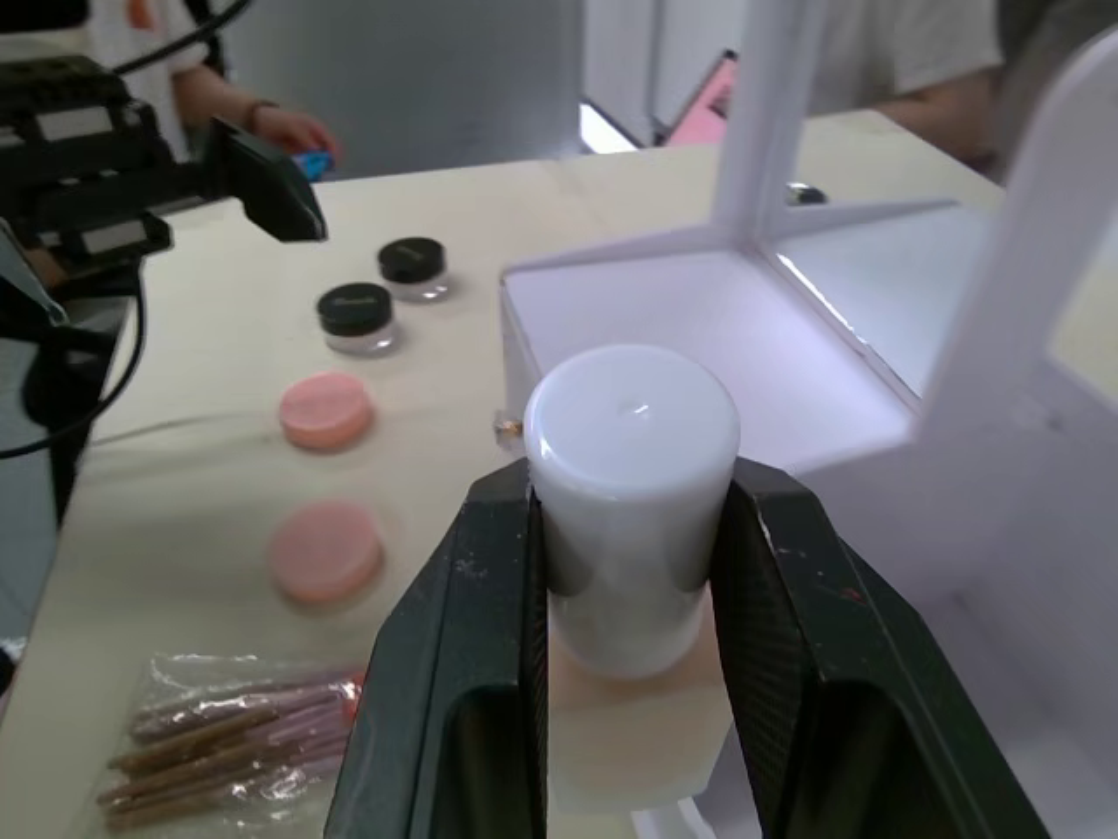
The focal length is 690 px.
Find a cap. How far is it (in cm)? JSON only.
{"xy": [409, 261], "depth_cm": 51.8}
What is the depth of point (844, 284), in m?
0.30
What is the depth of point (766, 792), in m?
0.07
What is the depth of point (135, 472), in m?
0.41
